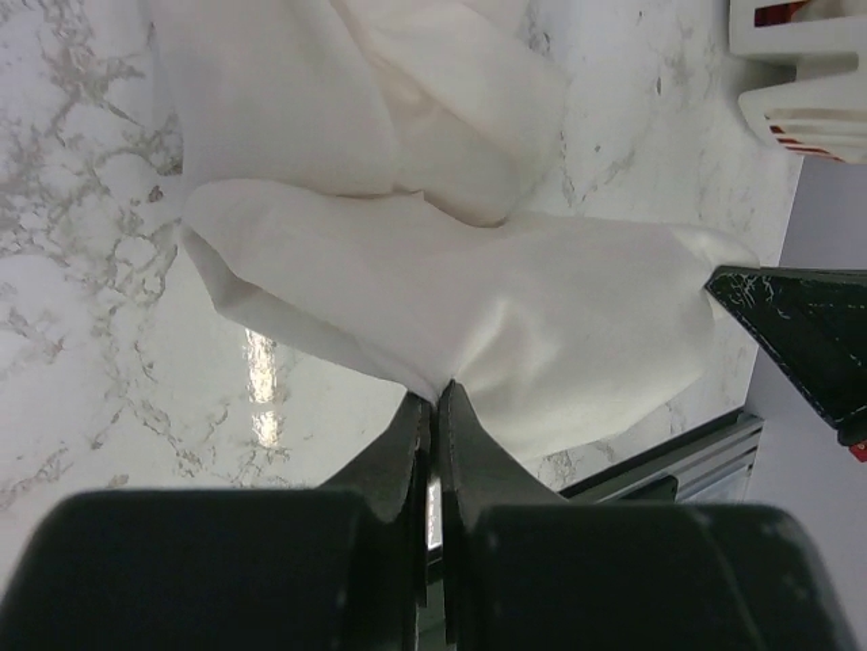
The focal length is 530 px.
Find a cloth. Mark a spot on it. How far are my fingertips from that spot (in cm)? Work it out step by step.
Where the fingertips would meet: pixel (435, 394), depth: about 14.9 cm
Cloth: pixel (359, 132), depth: about 26.8 cm
Forward = object depth - fingertip depth = 26.8 - 14.9 = 11.9 cm
Right of the fingertips: about -4.0 cm
Down from the fingertips: about -11.7 cm
Total distance = sqrt(forward^2 + right^2 + down^2) = sqrt(11.9^2 + (-4.0)^2 + (-11.7)^2) = 17.2 cm
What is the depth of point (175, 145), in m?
0.246
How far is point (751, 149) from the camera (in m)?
0.516
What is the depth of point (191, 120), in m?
0.236
